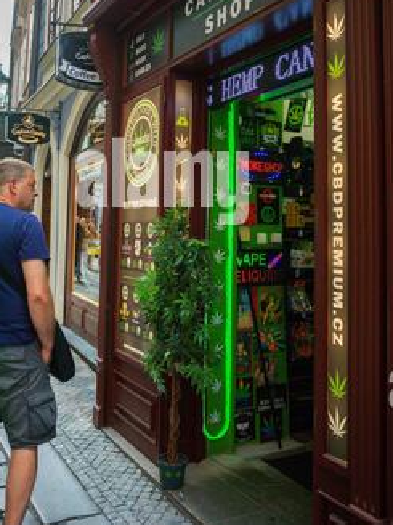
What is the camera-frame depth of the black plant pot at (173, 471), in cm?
384.0
